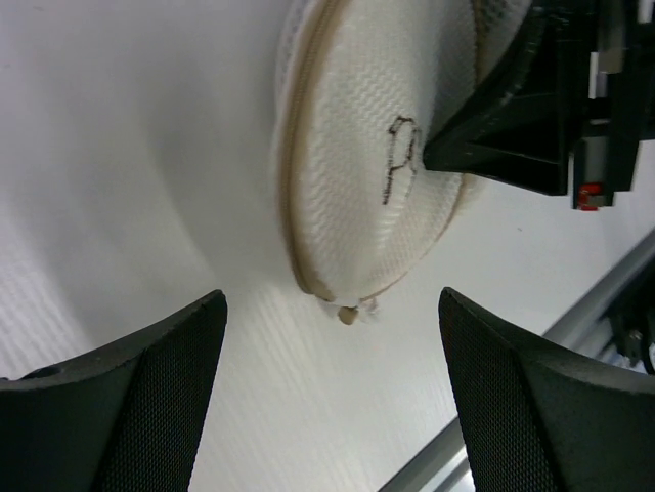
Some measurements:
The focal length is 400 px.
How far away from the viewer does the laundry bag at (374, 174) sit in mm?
Around 178 mm.
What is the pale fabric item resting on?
A white surface
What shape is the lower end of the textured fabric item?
It narrows to a rounded point.
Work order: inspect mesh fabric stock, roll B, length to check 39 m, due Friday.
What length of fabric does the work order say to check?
39 m
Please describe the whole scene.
A pale, textured fabric item with tan edging and a dark stitched mark lies on a white surface. Two black gripper fingers come in from the bottom corners, and a black device with a small red part reaches in from the upper right.
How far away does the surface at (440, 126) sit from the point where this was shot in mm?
Around 232 mm.
